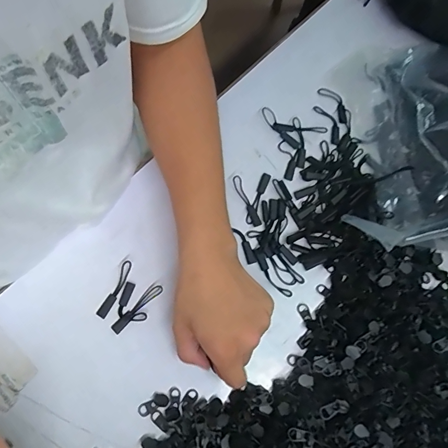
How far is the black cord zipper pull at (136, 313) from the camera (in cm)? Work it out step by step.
Endpoints: (111, 326), (163, 291)
True size ≈ 6.1 cm
Apparent size = √((163 - 111)² + (326 - 291)²) = 63 px
Focal length ≈ 370 px
Depth = focal length × true size / apparent size = 370 × 6.1 / 63 = 35.8 cm
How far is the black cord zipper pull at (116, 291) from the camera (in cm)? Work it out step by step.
Endpoints: (129, 260), (100, 317)
True size ≈ 6.3 cm
Apparent size = √((129 - 100)² + (317 - 260)²) = 64 px
Depth = focal length × true size / apparent size = 370 × 6.3 / 64 = 36.4 cm
